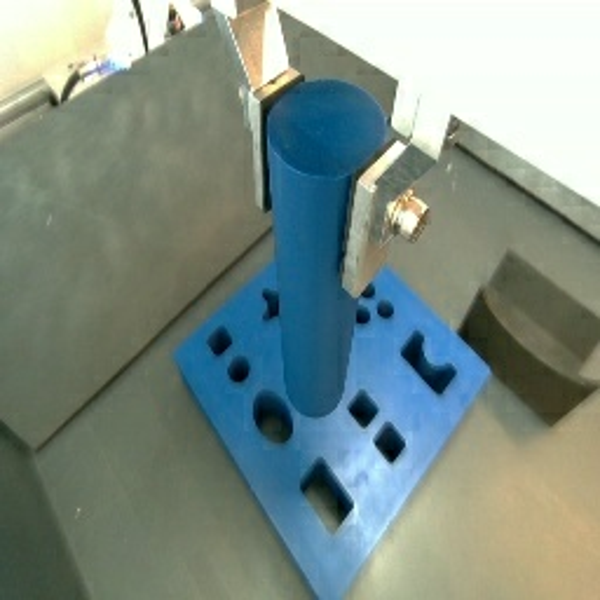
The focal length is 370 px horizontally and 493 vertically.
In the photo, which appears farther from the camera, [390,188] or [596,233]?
[596,233]

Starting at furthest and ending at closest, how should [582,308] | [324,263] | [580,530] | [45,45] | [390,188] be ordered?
[45,45] > [582,308] > [580,530] > [324,263] > [390,188]

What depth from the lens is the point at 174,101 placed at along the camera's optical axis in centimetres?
42.6

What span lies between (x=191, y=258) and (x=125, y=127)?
129 millimetres

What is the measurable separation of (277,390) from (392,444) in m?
0.118

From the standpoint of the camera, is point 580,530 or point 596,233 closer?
point 580,530

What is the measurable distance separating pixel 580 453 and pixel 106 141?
1.809 feet

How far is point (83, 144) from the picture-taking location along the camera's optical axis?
1.230 feet

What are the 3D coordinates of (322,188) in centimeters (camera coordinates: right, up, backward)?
(0.9, 2.6, -11.3)

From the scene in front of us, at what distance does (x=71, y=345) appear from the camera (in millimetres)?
382

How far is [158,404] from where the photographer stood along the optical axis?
1.320ft

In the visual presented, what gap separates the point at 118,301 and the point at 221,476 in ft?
0.605

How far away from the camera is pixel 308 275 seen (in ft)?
0.459

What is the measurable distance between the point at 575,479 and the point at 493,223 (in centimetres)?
26.2

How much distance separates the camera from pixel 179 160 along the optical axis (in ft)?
1.421

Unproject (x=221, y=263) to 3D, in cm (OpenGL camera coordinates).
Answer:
(-9.1, 3.7, -47.0)

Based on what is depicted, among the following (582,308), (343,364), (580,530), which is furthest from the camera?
(582,308)

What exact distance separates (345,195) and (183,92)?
0.382 m

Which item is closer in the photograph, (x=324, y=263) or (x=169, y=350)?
(x=324, y=263)

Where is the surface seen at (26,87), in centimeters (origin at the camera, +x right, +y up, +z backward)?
(-55.4, 33.6, -75.7)

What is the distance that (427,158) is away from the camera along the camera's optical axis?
0.101 metres

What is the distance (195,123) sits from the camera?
1.446 ft

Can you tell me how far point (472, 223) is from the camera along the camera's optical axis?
511 mm
